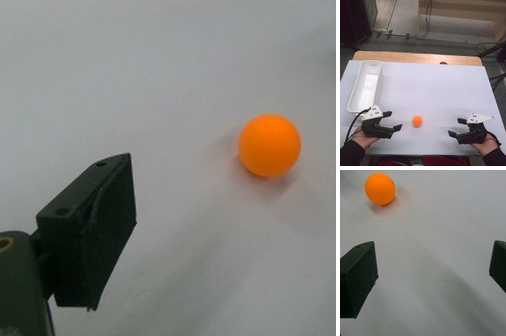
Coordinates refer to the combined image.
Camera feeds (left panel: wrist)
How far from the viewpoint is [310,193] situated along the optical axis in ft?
0.64

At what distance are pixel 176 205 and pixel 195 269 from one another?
4.0cm

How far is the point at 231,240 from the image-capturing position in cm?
17.0

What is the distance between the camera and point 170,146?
21.0 cm

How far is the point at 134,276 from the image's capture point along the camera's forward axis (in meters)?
0.15

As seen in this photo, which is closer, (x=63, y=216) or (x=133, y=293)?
(x=63, y=216)

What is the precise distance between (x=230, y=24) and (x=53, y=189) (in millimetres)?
261

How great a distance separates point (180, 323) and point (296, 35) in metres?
0.33

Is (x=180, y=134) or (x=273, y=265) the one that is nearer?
(x=273, y=265)

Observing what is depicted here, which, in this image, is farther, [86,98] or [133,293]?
[86,98]

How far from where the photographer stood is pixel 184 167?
7.85 inches

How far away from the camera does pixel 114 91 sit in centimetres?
23.9

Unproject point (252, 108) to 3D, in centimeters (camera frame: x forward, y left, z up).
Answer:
(24.4, -7.0, 4.9)

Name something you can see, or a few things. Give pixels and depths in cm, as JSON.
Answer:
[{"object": "ball", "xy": [269, 145], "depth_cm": 17.4}]

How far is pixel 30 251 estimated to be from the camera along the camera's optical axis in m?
0.07

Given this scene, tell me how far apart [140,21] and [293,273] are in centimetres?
26.9

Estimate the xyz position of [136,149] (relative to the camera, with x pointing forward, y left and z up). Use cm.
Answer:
(20.6, 2.0, 1.2)

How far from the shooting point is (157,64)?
267 mm
